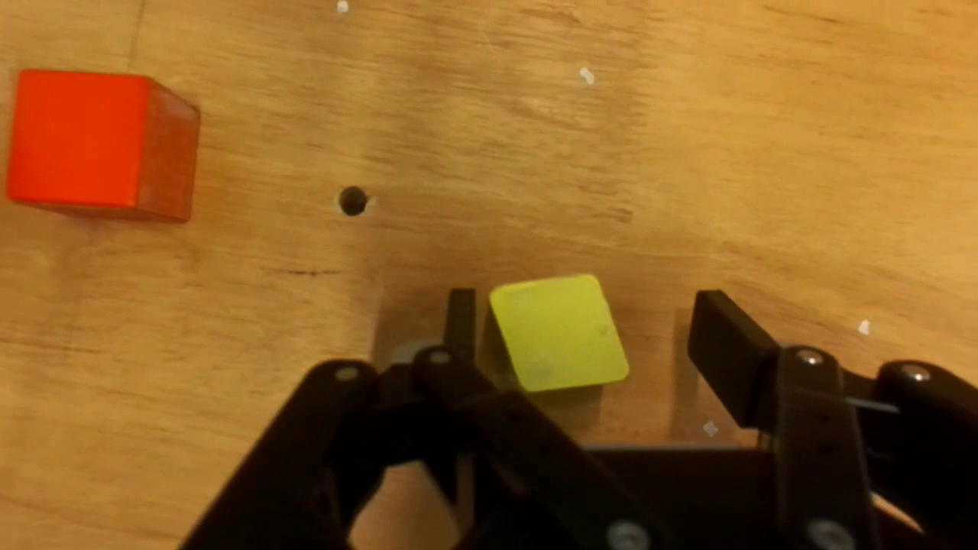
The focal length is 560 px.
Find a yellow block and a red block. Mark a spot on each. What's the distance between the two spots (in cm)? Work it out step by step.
Yellow block: pixel (560, 333), depth ≈ 18.3 cm
Red block: pixel (80, 142), depth ≈ 17.2 cm
Gap in the image plane ≈ 16.0 cm
Depth gap = 18.3 − 17.2 = 1.1 cm
Straight-line distance = √(gap in the image plane² + depth gap²) = √(16.0² + 1.1²) = 16.0 cm
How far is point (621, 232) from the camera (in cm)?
20.5
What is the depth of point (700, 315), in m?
0.163
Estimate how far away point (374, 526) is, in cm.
19.6
